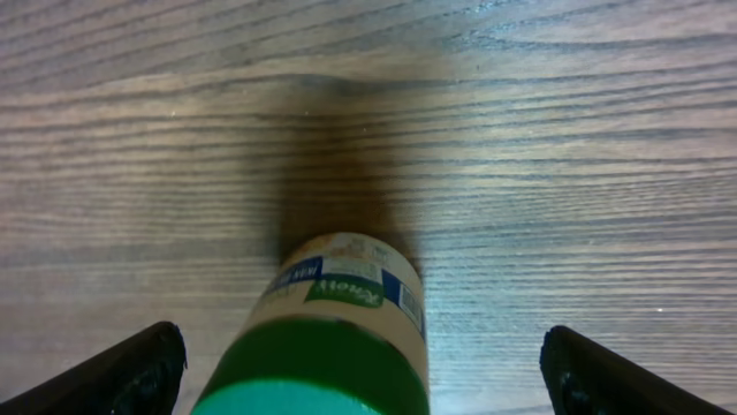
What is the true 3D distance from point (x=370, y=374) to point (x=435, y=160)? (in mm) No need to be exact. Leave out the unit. 87
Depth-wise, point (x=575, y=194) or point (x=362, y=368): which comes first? point (x=362, y=368)
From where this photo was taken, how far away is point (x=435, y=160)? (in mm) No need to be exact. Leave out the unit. 148
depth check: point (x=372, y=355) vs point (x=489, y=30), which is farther point (x=489, y=30)
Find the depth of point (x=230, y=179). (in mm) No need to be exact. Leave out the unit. 161
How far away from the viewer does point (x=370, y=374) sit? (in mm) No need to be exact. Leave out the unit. 90
